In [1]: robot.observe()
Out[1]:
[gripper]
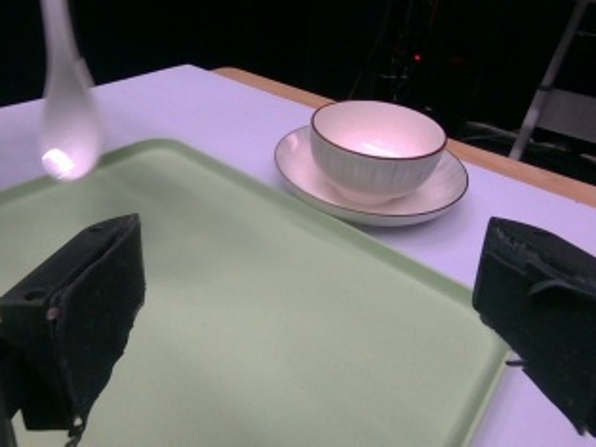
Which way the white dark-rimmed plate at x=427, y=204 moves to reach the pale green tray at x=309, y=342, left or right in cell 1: left.
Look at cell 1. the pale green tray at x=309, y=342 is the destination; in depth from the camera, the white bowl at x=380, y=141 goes closer
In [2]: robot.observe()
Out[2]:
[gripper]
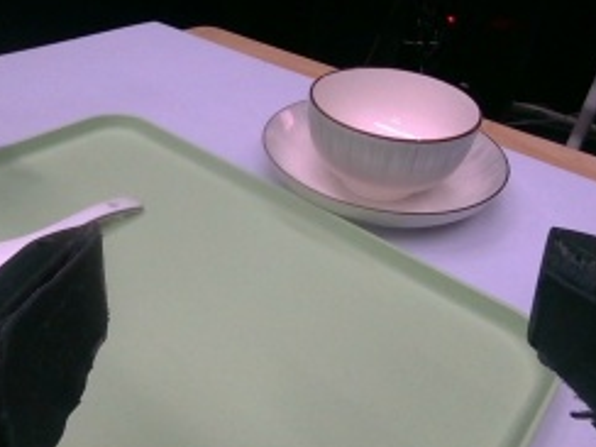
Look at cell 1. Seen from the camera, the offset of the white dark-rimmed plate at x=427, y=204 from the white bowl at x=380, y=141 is 3.3 centimetres to the right, 6.0 centimetres down and 3.0 centimetres back.
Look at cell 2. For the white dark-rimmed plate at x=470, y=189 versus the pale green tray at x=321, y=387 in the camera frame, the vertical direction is up.
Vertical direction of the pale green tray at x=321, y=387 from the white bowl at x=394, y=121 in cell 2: down
